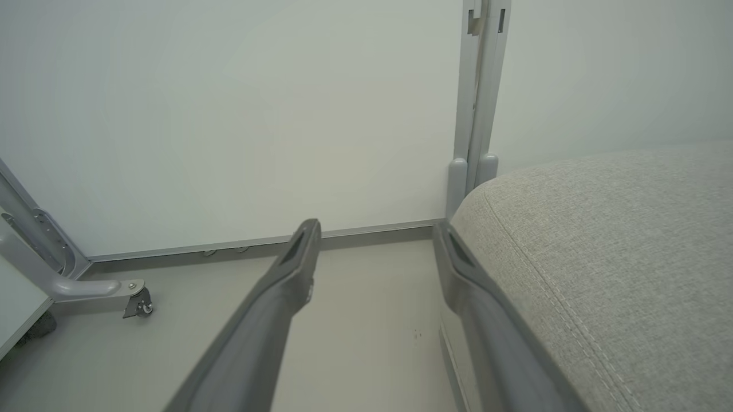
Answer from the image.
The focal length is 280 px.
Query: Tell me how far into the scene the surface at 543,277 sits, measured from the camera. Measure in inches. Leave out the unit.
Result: 8.7
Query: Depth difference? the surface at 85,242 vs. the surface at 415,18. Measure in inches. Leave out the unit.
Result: 8.4
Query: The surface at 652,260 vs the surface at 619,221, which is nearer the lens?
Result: surface at 652,260
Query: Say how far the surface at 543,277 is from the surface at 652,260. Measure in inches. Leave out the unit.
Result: 2.8
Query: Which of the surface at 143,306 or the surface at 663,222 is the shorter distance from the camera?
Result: surface at 663,222
